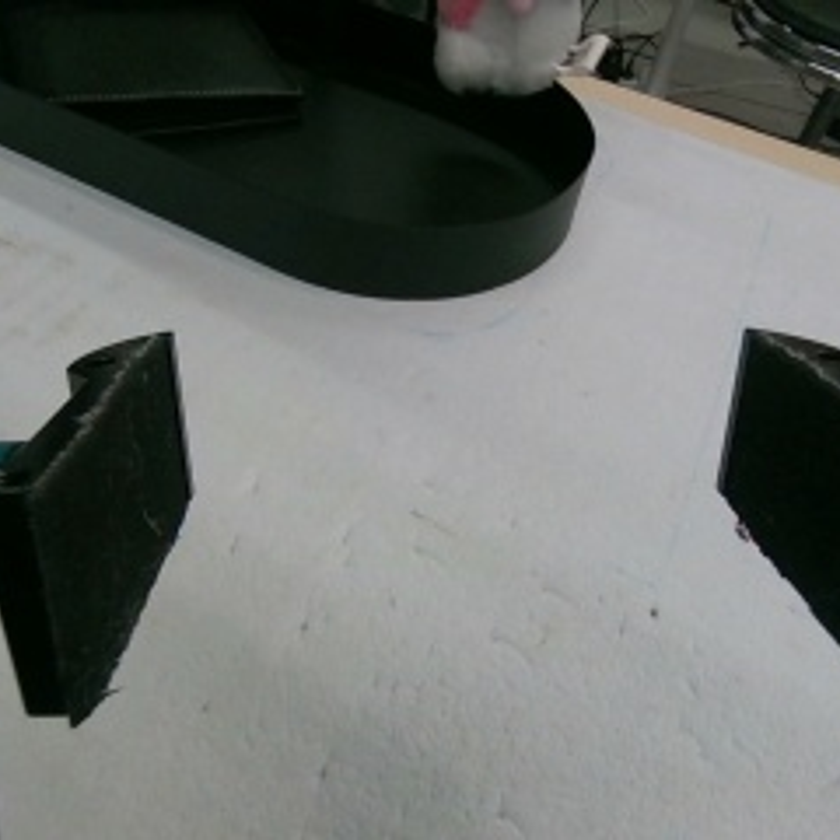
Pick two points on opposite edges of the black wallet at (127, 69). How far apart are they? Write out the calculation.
True span ≈ 10.9 cm
Edge pixels: (14, 75), (279, 62)
Span in the image = √((279 − 14)² + (75 − 62)²) = 265 px
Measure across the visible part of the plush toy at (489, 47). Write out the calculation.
True span ≈ 4.8 cm
Edge pixels: (439, 47), (568, 47)
Span in the image = 568 − 439 = 129 px
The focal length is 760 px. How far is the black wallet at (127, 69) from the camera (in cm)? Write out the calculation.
Depth = focal length × true span / span in the image = 760 × 10.9 / 265 = 31.3 cm
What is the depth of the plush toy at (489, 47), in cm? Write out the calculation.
Depth = focal length × true span / span in the image = 760 × 4.8 / 129 = 28.3 cm
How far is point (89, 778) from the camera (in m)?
0.15
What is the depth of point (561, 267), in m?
0.28
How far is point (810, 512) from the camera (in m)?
0.09
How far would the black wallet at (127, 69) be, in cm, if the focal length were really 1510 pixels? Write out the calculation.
Depth = focal length × true span / span in the image = 1510 × 10.9 / 265 = 62.1 cm
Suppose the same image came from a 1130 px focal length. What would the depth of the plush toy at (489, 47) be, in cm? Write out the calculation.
Depth = focal length × true span / span in the image = 1130 × 4.8 / 129 = 42.0 cm
